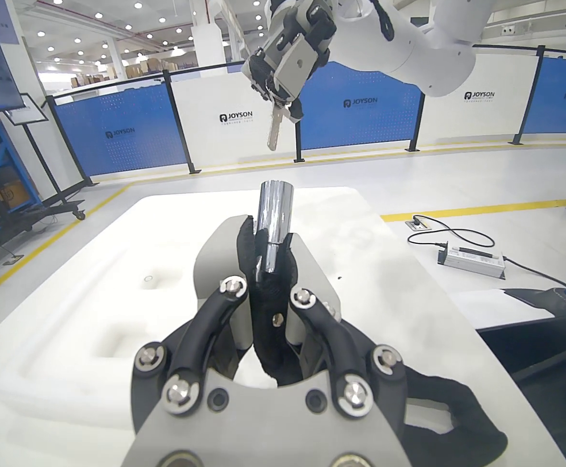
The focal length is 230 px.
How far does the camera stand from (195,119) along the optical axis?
276.7 centimetres

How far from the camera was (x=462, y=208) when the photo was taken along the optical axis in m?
1.75

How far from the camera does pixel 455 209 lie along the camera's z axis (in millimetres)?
1752

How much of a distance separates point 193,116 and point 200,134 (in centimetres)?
21.6

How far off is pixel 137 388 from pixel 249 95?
3.12 m

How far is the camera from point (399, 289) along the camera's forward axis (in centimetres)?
30.9

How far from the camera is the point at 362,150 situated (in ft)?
10.30

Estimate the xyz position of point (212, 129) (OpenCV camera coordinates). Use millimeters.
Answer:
(-882, -1313, 2851)

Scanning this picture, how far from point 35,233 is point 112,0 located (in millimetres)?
4410

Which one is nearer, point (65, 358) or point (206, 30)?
point (65, 358)

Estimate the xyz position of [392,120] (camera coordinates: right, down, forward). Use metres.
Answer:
(1.327, -1.368, 2.852)

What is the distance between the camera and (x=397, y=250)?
38.4 cm

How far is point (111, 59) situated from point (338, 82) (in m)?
4.88

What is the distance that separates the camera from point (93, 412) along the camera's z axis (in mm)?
160

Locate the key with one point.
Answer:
(276,129)

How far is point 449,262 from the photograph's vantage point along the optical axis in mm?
1228

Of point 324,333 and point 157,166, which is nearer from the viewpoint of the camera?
point 324,333

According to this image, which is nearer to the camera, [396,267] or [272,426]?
[272,426]
